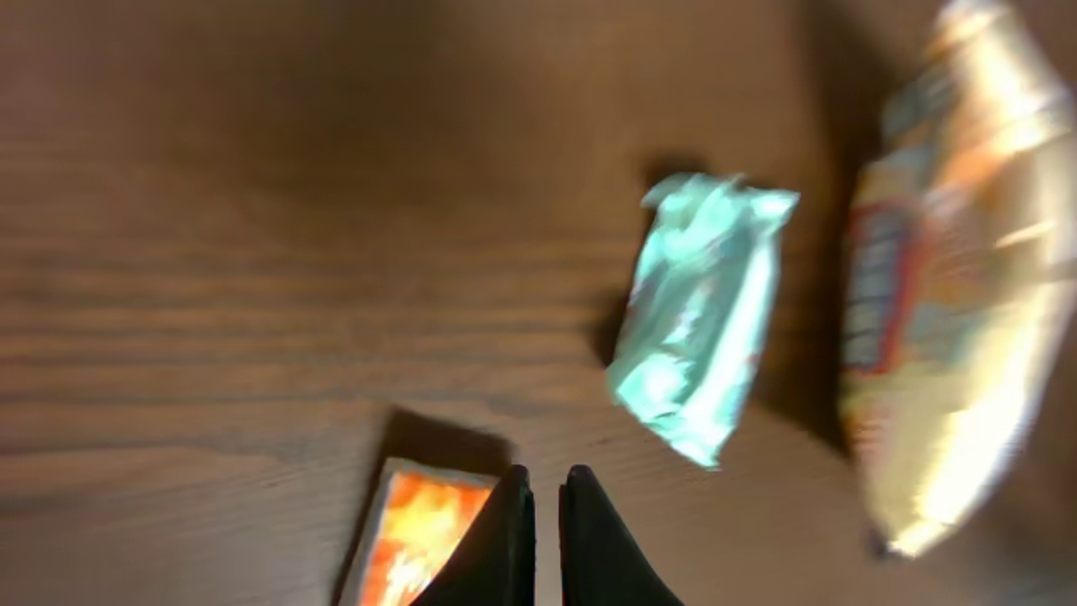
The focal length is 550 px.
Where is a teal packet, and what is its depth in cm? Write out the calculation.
Pixel: (704, 285)
Edges: (664, 438), (724, 179)
Span in pixels = sqrt((724 - 664)^2 + (438 - 179)^2) = 266 px
True span ≈ 10.9 cm
Distance from the camera = focal length * true span / span in pixels = 550 * 10.9 / 266 = 22.5 cm
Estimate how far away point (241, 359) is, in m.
0.196
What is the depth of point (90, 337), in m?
0.182
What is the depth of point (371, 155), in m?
0.211
